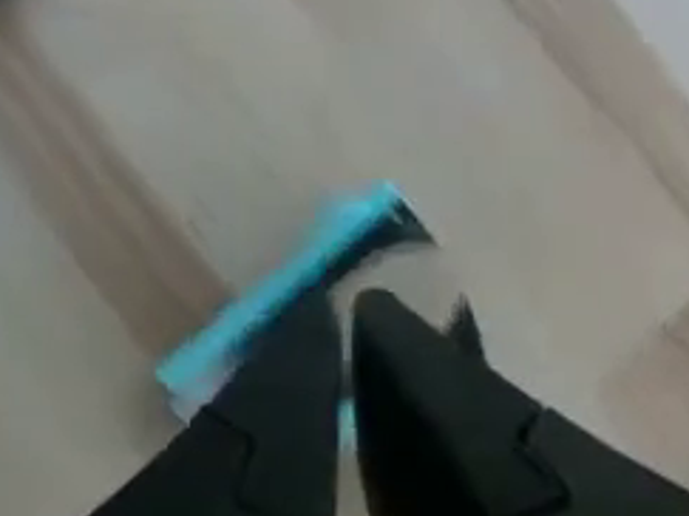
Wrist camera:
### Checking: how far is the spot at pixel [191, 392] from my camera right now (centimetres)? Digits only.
16

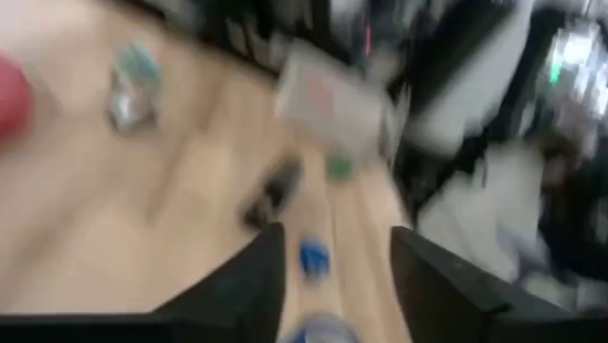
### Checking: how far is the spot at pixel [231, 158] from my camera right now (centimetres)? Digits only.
41

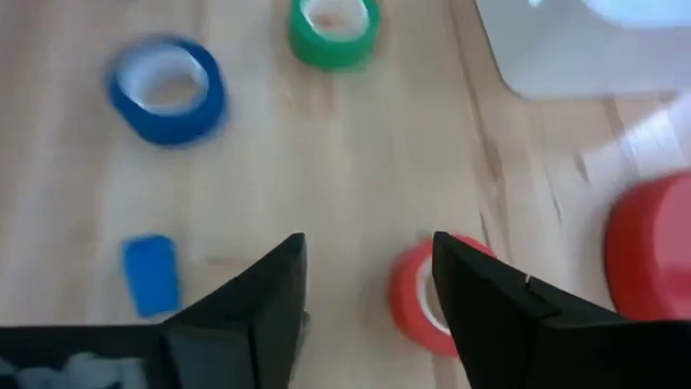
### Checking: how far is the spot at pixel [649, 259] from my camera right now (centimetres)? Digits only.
20

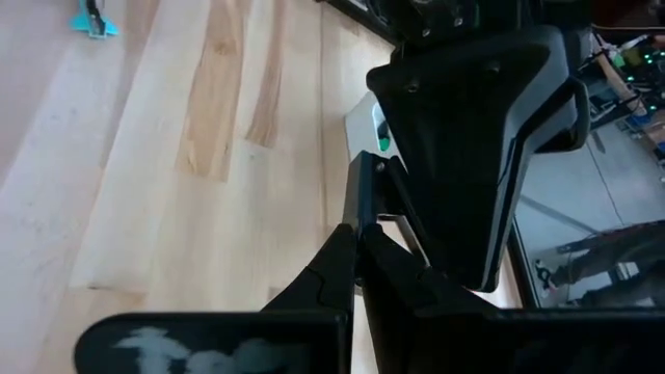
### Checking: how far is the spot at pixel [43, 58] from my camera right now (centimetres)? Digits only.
24

